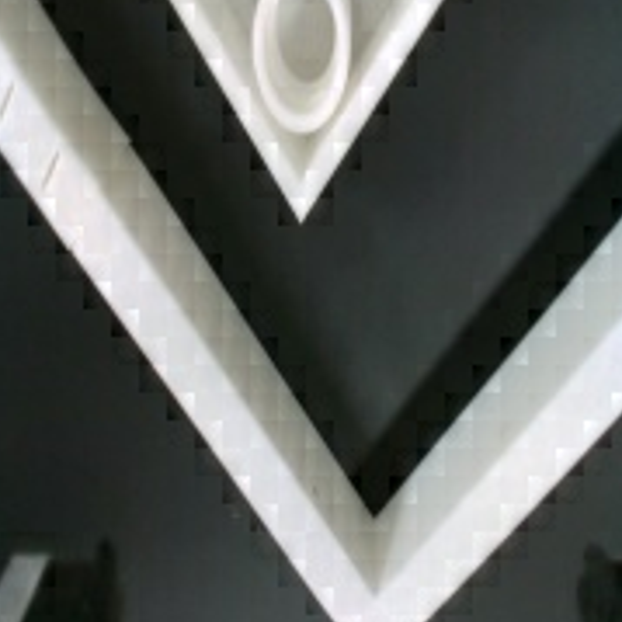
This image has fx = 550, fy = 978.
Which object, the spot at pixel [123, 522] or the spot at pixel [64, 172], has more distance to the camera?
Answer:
The spot at pixel [123, 522].
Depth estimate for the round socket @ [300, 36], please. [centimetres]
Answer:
20.9 centimeters.
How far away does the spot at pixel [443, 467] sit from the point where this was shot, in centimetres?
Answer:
24.4 centimeters.
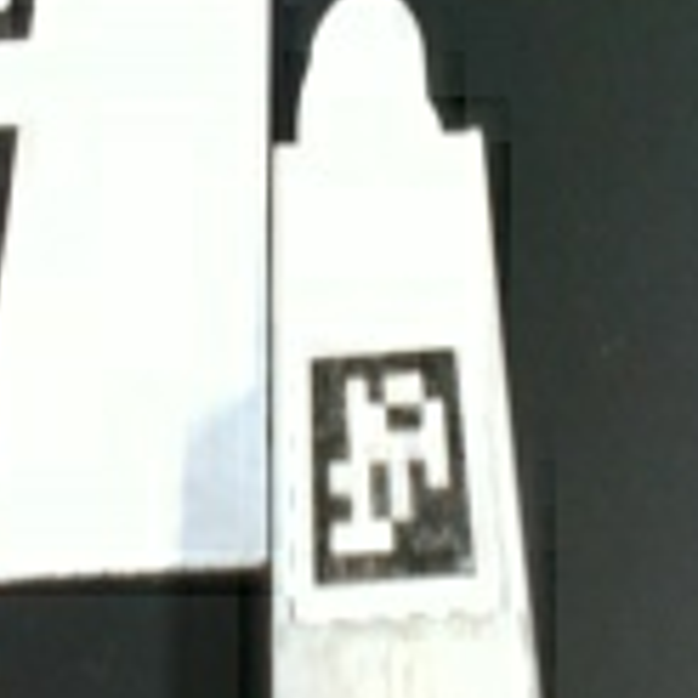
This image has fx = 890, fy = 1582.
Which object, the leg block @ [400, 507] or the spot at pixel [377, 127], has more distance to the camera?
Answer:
The spot at pixel [377, 127].
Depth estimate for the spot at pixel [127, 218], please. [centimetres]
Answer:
17.1 centimeters.
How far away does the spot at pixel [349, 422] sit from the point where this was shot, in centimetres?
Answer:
12.0 centimeters.
